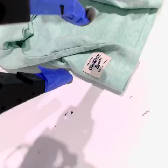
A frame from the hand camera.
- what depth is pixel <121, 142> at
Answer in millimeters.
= 137
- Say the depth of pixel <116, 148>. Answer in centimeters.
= 13.7
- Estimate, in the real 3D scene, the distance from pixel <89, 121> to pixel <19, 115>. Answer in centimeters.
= 8.7
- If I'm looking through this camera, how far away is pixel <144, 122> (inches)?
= 5.3
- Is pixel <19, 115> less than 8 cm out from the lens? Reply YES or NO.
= NO
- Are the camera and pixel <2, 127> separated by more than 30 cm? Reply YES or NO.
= NO
